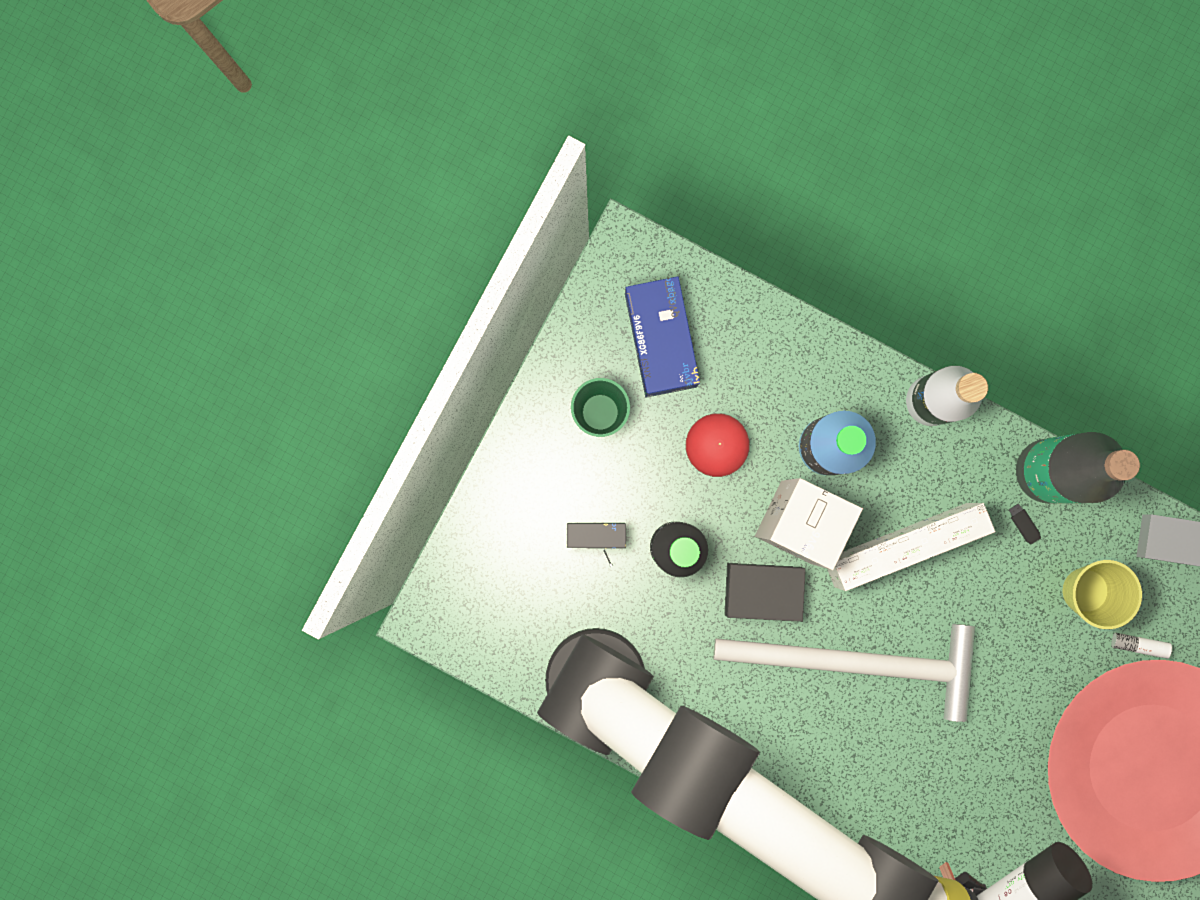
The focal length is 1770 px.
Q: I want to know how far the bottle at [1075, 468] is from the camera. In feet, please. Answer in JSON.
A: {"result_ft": 6.1}
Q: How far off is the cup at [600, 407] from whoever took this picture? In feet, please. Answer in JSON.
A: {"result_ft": 6.8}
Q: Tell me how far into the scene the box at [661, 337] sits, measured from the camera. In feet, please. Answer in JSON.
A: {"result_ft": 6.5}
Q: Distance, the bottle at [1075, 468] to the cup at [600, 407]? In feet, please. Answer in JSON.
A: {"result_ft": 1.8}
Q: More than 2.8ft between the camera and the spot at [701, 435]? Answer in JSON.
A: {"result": true}
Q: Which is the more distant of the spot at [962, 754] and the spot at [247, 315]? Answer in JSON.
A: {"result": "spot at [247, 315]"}
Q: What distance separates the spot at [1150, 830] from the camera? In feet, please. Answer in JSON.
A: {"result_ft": 6.7}
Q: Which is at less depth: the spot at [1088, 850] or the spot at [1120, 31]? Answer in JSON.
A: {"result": "spot at [1088, 850]"}
